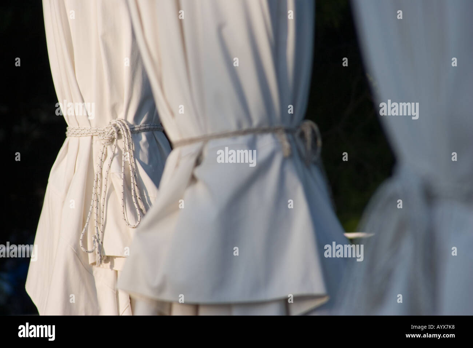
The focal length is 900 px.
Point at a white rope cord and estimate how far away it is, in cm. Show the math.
Position in the image: (274, 130)
Opposite edges: (173, 142), (320, 138)
Size in pixels = √((320 − 173)² + (142 − 138)²) = 147 px
True size ≈ 27.0 cm
Distance from the camera = focal length × true size / size in pixels = 900 × 27.0 / 147 = 165.3 cm
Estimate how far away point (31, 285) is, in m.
2.239
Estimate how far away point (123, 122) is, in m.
2.123
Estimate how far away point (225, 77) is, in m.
1.591
